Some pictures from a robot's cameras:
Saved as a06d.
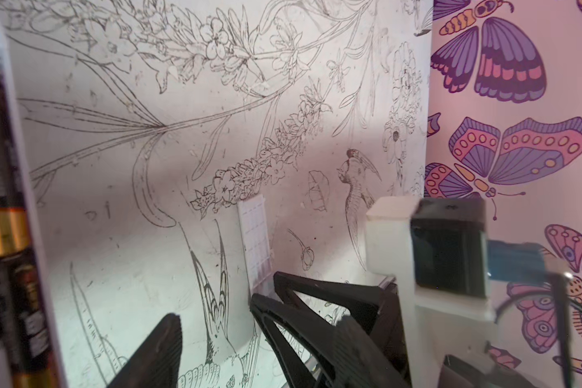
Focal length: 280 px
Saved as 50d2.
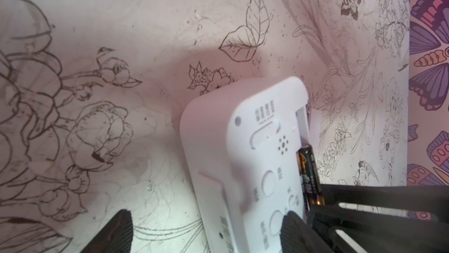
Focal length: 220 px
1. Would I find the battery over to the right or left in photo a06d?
left
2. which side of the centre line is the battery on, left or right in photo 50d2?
right
